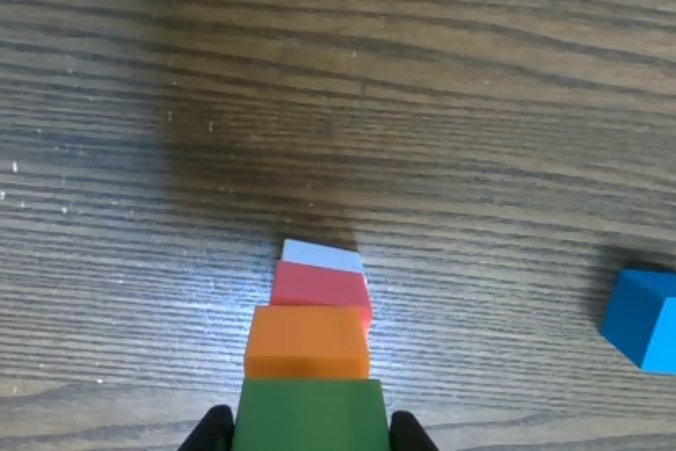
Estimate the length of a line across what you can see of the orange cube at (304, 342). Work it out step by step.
Physical span ≈ 2.6 cm
Edge pixels: (249, 342), (366, 342)
Apparent span = 366 − 249 = 117 px
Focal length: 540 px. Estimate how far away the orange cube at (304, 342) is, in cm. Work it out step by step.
Depth = focal length × physical span / apparent span = 540 × 2.6 / 117 = 12.0 cm
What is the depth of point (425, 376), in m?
0.20
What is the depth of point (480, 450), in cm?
21.1
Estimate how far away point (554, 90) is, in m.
0.17
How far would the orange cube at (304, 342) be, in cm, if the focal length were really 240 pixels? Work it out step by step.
Depth = focal length × physical span / apparent span = 240 × 2.6 / 117 = 5.3 cm
